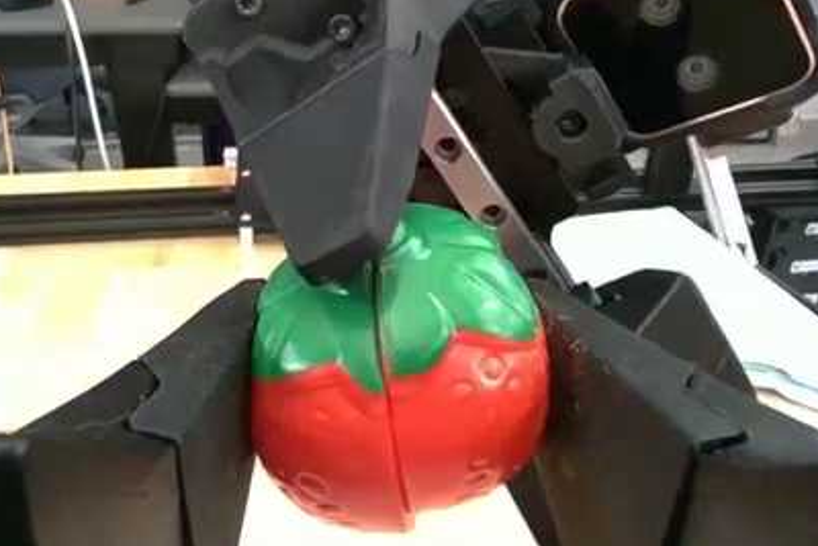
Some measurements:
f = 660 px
Question: Looking at the red toy tomato, how wide is it?
Answer: Close to 1.6 inches.

Question: Depth estimate for the red toy tomato, please.
Answer: Roughly 3.2 inches from the viewpoint.

